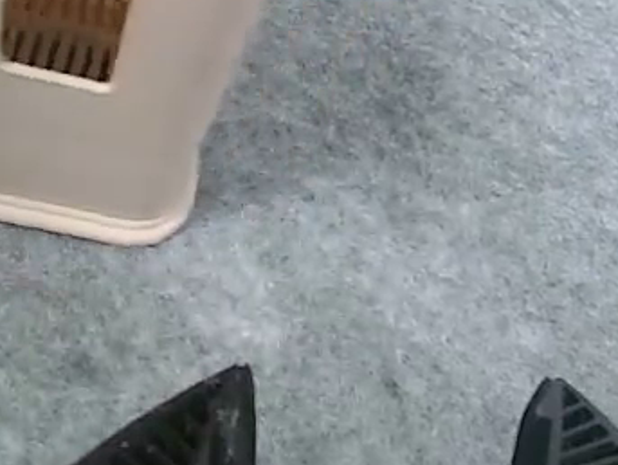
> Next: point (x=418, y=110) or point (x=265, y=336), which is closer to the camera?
point (x=265, y=336)
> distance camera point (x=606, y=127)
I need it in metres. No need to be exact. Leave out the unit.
0.28
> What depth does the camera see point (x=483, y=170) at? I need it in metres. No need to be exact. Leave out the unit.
0.25
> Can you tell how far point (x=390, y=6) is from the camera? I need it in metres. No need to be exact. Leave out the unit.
0.28
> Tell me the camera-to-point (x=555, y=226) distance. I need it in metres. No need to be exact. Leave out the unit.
0.25
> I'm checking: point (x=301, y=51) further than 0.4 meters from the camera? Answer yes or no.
no
